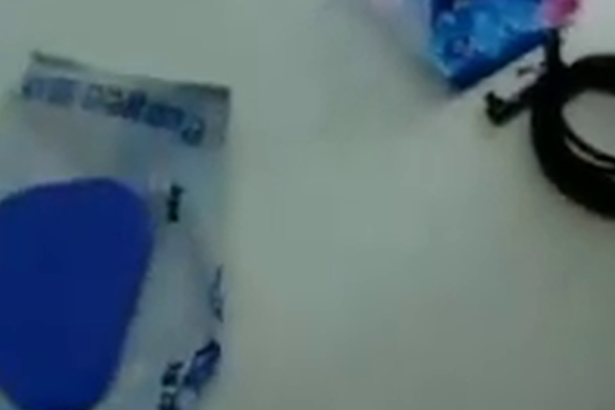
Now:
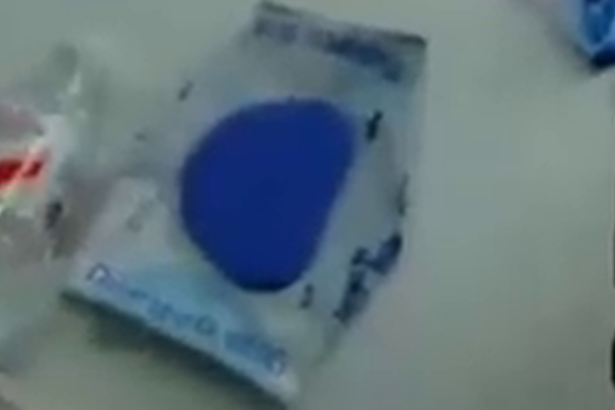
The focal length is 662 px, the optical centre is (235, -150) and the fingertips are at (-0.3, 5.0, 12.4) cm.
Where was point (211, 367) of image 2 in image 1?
out of view
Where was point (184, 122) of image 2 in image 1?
out of view
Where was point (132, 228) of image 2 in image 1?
out of view
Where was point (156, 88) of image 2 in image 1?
out of view
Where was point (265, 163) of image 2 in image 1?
[47, 262]
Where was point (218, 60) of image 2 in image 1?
out of view
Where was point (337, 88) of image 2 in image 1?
[126, 160]
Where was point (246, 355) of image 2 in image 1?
out of view
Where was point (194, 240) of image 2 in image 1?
out of view
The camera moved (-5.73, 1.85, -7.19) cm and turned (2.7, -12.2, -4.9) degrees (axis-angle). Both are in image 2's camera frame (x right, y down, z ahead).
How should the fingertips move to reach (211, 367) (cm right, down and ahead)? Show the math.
Same point in image 1: out of view, so can't triangulate
Depth ≈ 21.2 cm
Right of the camera ≈ -1.0 cm
Down from the camera ≈ 21.4 cm
From the fingertips = (right, down, depth) - fingertips = (-1.0, 21.4, 21.2) - (-0.3, 5.0, 12.4) = (-0.7, 16.4, 8.8) cm
Between the fingers? no
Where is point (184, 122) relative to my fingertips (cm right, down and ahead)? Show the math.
Same point in image 1: out of view, so can't triangulate
Depth ≈ 31.2 cm
Right of the camera ≈ -2.5 cm
Down from the camera ≈ 13.7 cm
From the fingertips = (right, down, depth) - fingertips = (-2.5, 13.7, 31.2) - (-0.3, 5.0, 12.4) = (-2.2, 8.7, 18.8) cm
Between the fingers? no
